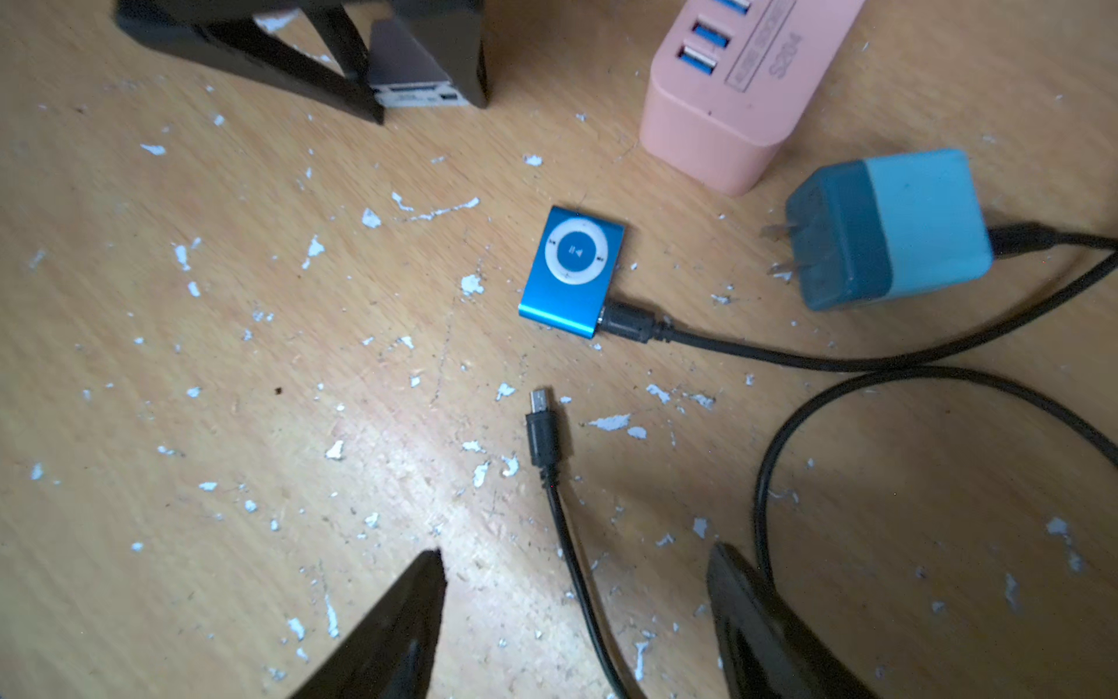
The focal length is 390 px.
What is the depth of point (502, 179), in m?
0.156
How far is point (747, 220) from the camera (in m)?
0.147
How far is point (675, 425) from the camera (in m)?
0.142
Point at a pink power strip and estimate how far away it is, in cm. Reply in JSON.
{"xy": [743, 59], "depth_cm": 12.2}
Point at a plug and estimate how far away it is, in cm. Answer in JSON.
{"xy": [887, 226], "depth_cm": 11.7}
